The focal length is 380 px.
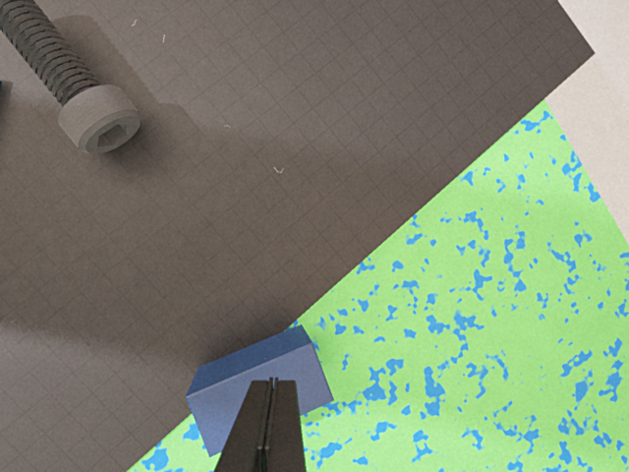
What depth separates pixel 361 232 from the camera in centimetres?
20.7

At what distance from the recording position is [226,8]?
0.198 metres

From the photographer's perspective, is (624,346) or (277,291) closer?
(277,291)

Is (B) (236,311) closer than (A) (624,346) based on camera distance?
Yes

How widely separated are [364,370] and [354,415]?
25 millimetres

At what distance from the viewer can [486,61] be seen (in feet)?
0.727

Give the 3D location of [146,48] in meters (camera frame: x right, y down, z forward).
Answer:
(-0.085, -0.095, 0.191)

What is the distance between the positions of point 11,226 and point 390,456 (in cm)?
22.7

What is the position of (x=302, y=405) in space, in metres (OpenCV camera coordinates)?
(-0.005, 0.072, 0.161)

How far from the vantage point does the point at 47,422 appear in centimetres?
18.1

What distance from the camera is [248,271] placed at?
0.197 metres

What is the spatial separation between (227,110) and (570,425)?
26.9 cm

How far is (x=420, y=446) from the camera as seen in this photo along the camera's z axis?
0.211m

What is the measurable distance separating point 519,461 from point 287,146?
0.739 ft

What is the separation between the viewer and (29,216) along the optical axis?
181 mm

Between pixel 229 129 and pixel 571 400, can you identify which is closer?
pixel 229 129

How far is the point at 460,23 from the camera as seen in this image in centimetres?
21.9

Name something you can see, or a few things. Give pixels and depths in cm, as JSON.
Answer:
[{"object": "bolt", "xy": [69, 81], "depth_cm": 16.3}, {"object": "block", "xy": [248, 364], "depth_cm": 16.6}]
